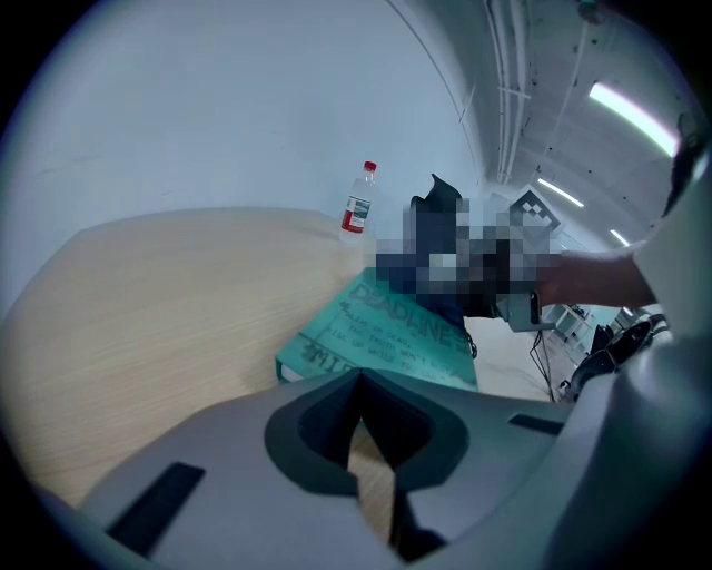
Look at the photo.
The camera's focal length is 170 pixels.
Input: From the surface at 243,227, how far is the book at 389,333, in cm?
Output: I get 43.2 cm.
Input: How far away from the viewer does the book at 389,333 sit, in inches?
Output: 6.4 in or so.
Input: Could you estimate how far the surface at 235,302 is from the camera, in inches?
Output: The depth is 6.9 in.
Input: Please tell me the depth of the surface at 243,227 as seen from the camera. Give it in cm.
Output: Depth: 37.3 cm.
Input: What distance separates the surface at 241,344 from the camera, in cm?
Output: 13.8 cm from the camera.
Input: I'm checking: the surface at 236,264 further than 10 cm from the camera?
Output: yes
